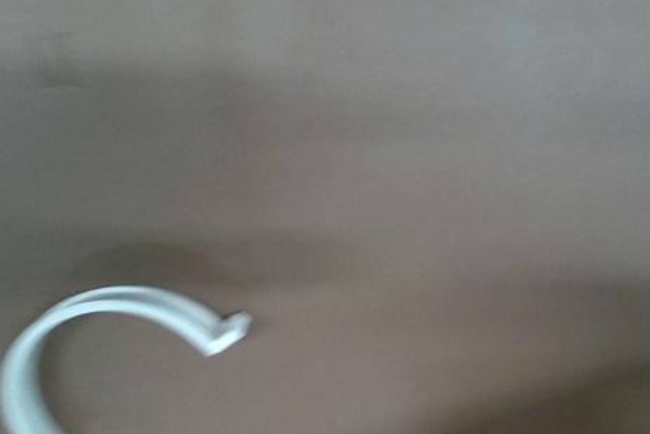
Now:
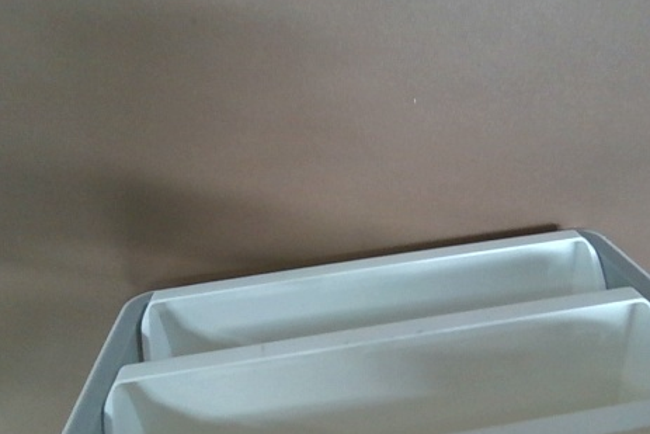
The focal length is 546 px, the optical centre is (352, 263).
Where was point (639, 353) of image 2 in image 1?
out of view
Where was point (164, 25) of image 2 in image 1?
[476, 383]
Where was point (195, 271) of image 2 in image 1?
out of view
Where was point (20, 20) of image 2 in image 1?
[395, 400]
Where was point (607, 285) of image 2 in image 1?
out of view
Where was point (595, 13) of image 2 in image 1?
out of view
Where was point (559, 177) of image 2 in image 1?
out of view
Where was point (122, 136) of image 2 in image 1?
out of view
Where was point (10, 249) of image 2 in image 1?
out of view
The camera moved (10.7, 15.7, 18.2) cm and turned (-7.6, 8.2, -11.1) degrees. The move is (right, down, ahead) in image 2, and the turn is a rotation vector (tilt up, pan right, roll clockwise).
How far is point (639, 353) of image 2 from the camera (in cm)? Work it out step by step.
Same point in image 1: out of view, so can't triangulate
Depth: about 25.5 cm
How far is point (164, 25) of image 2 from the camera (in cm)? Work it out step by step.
Same point in image 1: (476, 383)
Lens distortion: small
Corrected for the turn = (476, 383) rotated by (7.6, -8.2, 11.1) degrees = (377, 321)
Disparity in y = 321 - 25 = 296 px
Pixels from centre = 321 - 263 = 58 px
Depth = (focal length * move down - pixels from centre * move ahead) / disparity = (546 * 15.7 - 58 * 18.2) / 296 = (8572.2 - 1055.6) / 296 = 7516.6 / 296 = 25.4 cm
